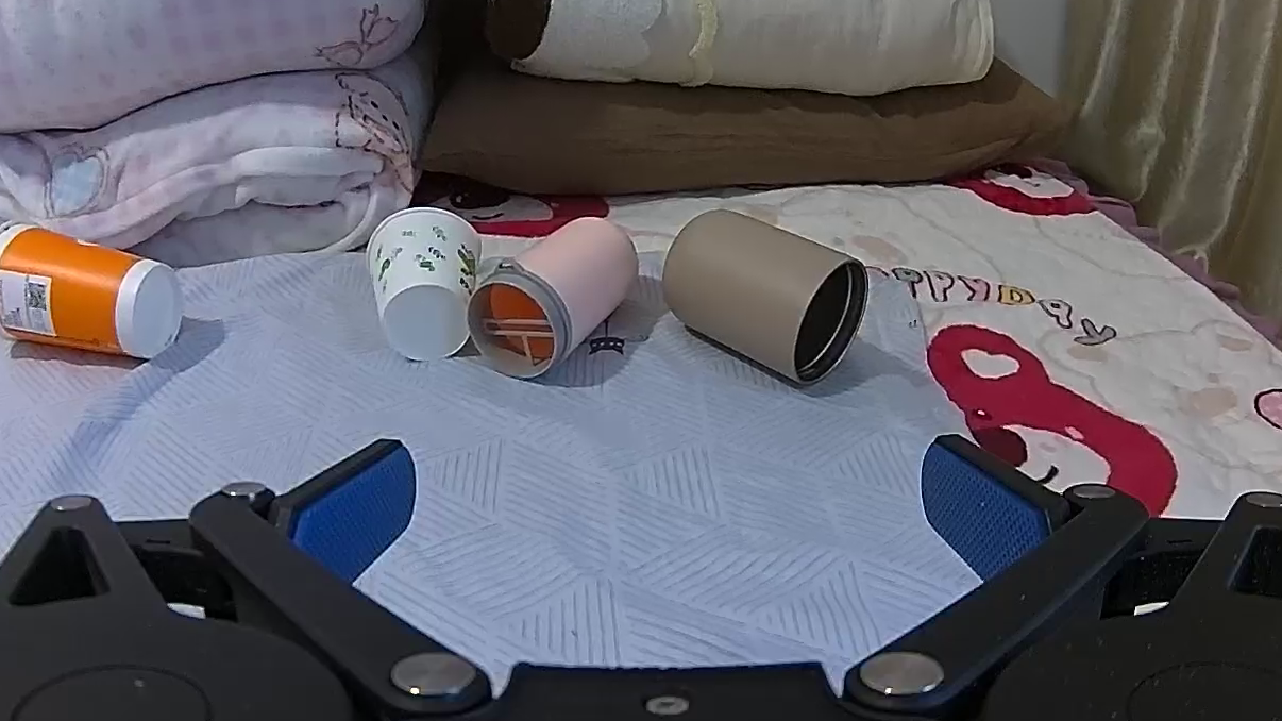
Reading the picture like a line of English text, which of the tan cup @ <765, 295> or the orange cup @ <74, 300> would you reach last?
The tan cup.
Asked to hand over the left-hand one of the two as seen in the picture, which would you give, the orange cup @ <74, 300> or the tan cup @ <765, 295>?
The orange cup.
